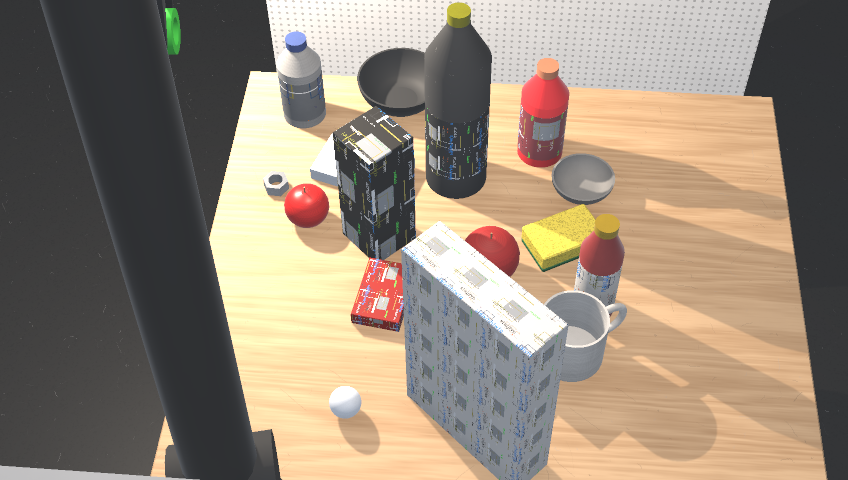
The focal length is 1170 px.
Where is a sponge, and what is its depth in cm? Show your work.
Location: (558, 237)
Edges: (552, 215), (570, 261)
Span in the image = sqrt((570 - 552)^2 + (261 - 215)^2) = 49 px
True span: about 7.0 cm
Depth = focal length * true span / span in the image = 1170 * 7.0 / 49 = 167.1 cm
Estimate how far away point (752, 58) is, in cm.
200.0
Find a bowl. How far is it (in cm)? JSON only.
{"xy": [394, 81], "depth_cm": 182.0}
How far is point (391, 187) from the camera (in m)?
1.512
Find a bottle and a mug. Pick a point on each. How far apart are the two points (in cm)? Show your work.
Bottle: pixel (601, 260), depth: about 144.4 cm
Mug: pixel (584, 331), depth: about 153.2 cm
Difference across the image: about 9.5 cm
Depth difference = 153.2 - 144.4 = 8.8 cm
Total distance = sqrt(difference across the image^2 + depth difference^2) = sqrt(9.5^2 + 8.8^2) = 12.9 cm
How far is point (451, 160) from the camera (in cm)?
161.7
